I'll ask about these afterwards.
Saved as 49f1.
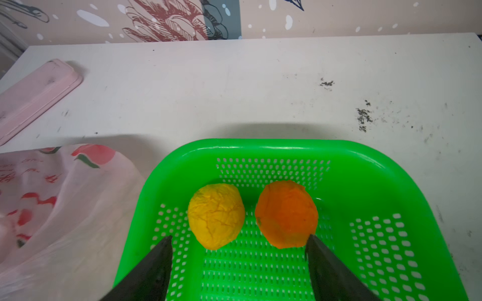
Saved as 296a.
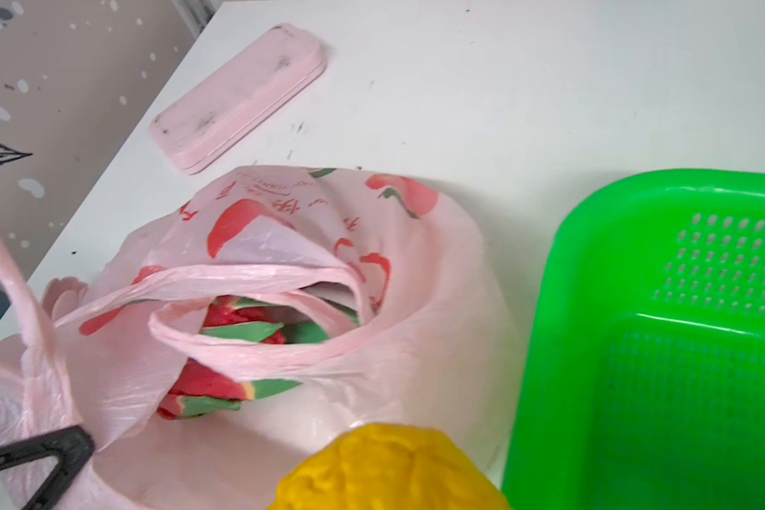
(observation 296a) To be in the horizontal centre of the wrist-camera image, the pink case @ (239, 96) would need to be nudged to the right.
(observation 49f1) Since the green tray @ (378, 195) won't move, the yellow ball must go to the right in the image to meet it.
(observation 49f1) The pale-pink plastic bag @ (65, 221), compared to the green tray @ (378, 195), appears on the left side in the image.
